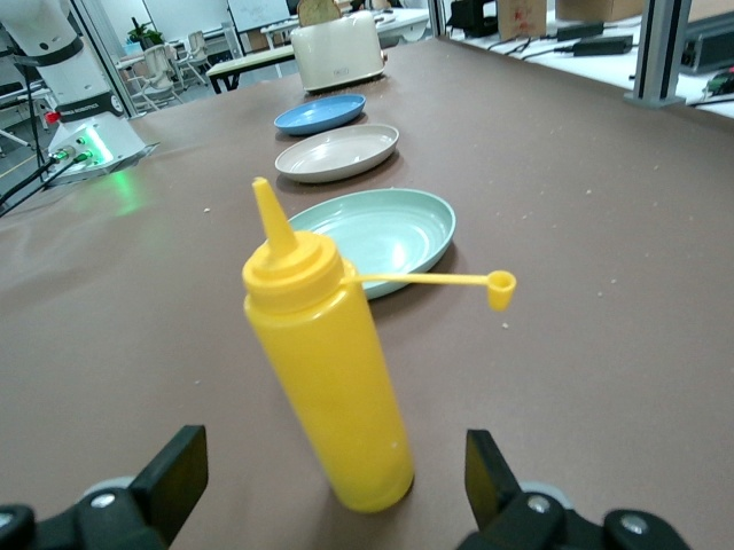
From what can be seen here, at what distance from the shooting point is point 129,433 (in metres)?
0.319

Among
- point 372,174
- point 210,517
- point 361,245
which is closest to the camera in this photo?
point 210,517

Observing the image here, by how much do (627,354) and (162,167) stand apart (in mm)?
922

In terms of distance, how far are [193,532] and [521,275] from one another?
29.7cm

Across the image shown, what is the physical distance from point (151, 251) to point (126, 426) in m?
0.311

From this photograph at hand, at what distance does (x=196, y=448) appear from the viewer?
142 mm

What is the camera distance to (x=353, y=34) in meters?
1.139

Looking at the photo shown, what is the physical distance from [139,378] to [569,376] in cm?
33.2

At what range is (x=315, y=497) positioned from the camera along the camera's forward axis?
9.81 inches

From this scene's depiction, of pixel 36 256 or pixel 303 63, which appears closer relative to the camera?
pixel 36 256

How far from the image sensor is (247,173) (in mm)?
764

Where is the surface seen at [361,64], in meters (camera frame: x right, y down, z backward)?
(-0.021, -0.567, -1.179)

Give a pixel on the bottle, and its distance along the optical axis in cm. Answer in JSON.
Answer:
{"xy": [327, 379], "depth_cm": 17.9}

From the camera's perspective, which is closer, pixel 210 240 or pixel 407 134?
pixel 210 240

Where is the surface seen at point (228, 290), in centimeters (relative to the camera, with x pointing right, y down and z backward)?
(-14.5, 1.4, -45.5)

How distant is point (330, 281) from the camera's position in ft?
0.535

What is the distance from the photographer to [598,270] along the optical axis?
35.6 centimetres

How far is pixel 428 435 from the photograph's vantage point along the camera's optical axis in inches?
10.47
